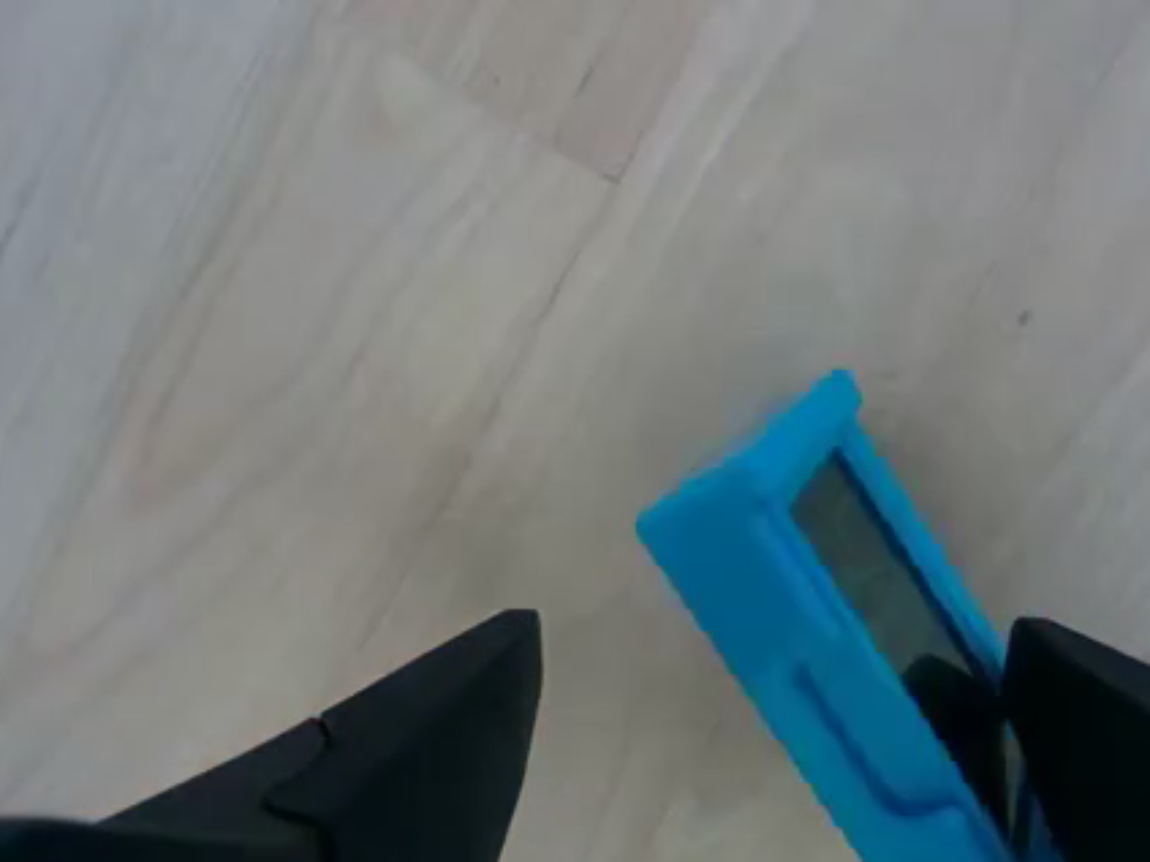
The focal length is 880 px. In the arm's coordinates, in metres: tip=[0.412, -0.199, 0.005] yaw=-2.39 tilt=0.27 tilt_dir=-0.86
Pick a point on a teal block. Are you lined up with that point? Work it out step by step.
Teal block: pixel (857, 681)
Going straight down, the gripper lands at: (769, 651)
Error right in the picture ≈ 0.007 m
Error up in the picture ≈ 0.003 m
Picture right, in the arm's axes = (cos(yaw), sin(yaw)) = (cos(-2.39), sin(-2.39)) = (-0.731, -0.683)
Picture up, in the arm's axes = (-sin(yaw), cos(yaw)) = (0.683, -0.731)
Move = error right · picture right + error up · picture up = 0.007 · (-0.731, -0.683) + 0.003 · (0.683, -0.731) = (-0.003, -0.007) m
Target = tip + move = (0.412, -0.199) + (-0.003, -0.007) = (0.409, -0.206) m
Distance to move = √((-0.003)² + (-0.007)²) = 0.008 m
Lined up (within 0.02 m)? 0.008 < 0.02, so yes
